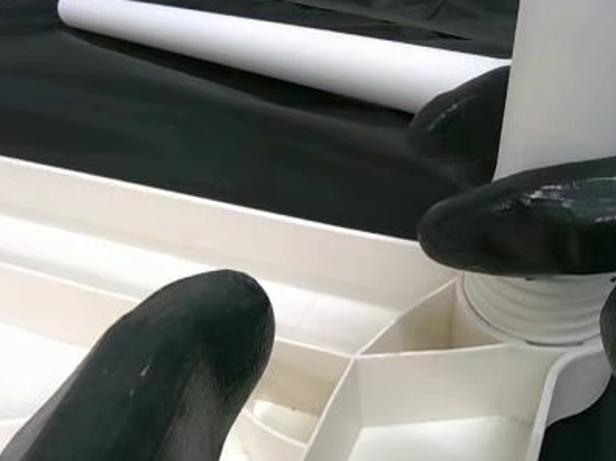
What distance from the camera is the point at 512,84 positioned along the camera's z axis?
0.489ft

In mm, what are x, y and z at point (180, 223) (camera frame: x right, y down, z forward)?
(-54, -3, 279)

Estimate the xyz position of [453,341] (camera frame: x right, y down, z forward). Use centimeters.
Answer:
(5.0, 3.8, 21.3)

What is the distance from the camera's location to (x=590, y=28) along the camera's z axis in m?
0.128

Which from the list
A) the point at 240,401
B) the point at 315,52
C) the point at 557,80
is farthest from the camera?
the point at 315,52

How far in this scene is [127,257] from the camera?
294 mm

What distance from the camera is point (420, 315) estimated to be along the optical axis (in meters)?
0.209

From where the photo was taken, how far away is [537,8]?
0.443 feet

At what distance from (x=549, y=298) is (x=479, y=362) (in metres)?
0.031

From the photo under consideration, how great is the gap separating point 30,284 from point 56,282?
0.060 feet

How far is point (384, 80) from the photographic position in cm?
37.6

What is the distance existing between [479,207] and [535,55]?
0.037 m

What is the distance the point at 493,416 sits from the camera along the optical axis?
0.654 feet

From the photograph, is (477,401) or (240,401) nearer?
(240,401)

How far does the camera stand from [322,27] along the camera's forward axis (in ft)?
1.757

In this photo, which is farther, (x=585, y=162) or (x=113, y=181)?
(x=113, y=181)

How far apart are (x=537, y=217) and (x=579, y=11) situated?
44 millimetres

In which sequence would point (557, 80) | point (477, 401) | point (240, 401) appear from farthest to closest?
point (477, 401) > point (557, 80) > point (240, 401)

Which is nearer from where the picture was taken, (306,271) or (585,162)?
(585,162)

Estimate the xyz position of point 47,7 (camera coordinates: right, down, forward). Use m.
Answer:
(-0.220, -0.190, 0.570)

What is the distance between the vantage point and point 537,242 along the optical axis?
0.133m

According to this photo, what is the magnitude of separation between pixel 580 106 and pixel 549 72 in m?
0.010
